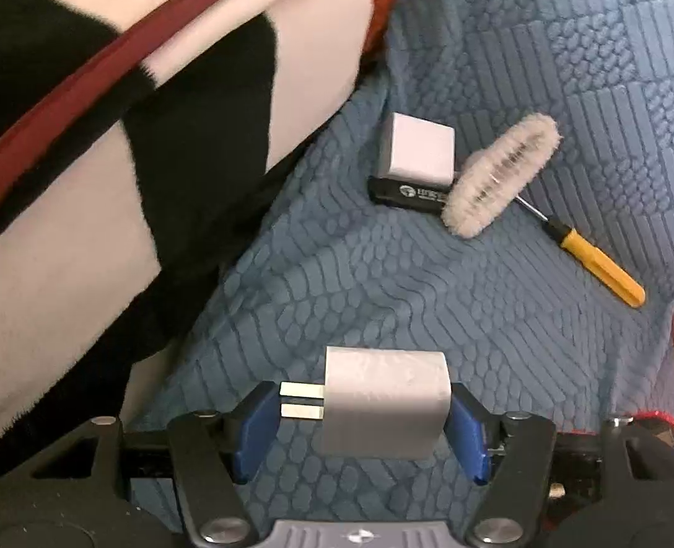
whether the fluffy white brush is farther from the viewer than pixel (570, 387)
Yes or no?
yes
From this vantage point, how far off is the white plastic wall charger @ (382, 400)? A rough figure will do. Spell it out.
one hundred twenty-nine millimetres
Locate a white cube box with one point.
(415, 149)
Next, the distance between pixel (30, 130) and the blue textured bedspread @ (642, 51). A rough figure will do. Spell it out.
three hundred fifty-nine millimetres
